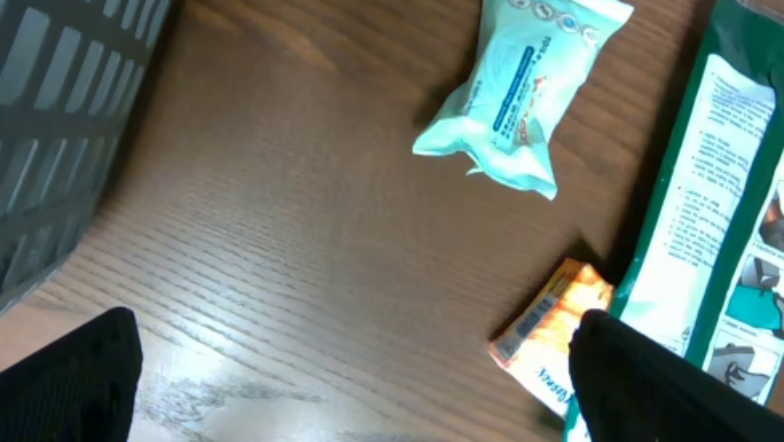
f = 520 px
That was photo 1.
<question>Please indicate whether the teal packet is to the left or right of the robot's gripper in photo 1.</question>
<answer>right</answer>
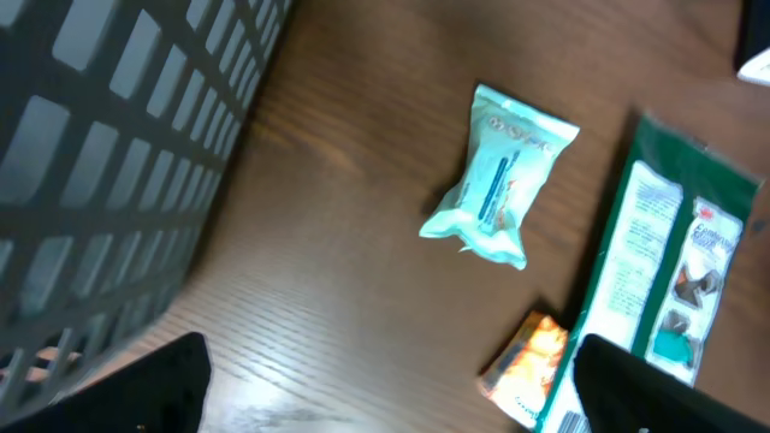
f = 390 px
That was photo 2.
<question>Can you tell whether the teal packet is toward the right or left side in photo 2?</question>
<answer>right</answer>
